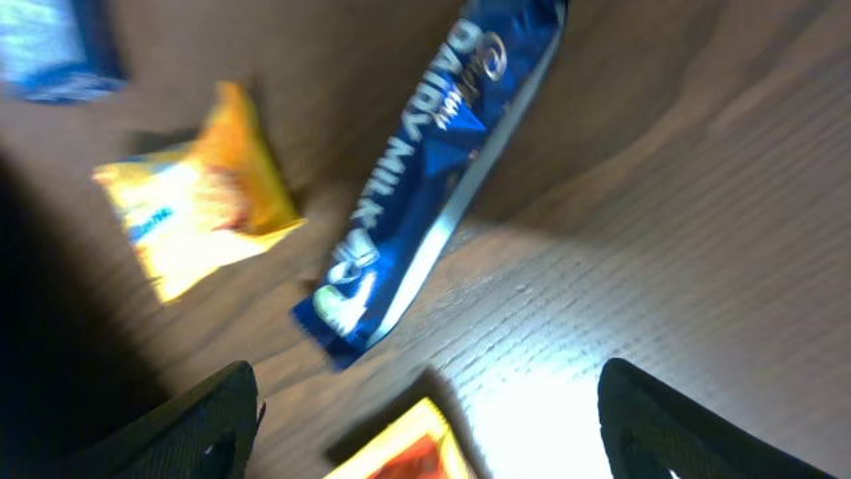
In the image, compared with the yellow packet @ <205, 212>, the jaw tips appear lower.
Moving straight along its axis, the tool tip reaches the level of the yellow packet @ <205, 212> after 6.9 centimetres.
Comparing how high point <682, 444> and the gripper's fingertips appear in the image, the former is lower.
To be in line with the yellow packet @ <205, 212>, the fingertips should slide 7.6 centimetres left.
